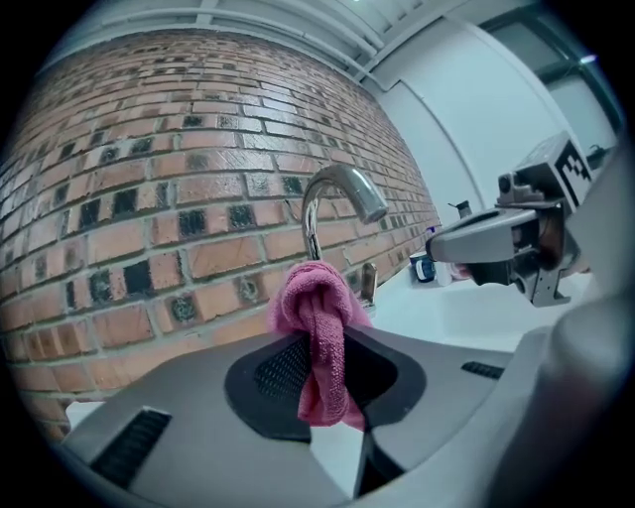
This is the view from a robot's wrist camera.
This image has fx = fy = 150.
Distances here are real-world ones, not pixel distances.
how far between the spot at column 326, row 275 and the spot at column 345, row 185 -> around 0.071 m
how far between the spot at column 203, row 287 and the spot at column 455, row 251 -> around 0.300 m
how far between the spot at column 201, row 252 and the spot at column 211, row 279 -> around 0.043 m
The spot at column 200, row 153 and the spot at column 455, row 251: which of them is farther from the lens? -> the spot at column 200, row 153
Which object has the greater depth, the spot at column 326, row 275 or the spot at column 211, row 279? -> the spot at column 211, row 279
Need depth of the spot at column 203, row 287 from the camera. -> around 0.183 m
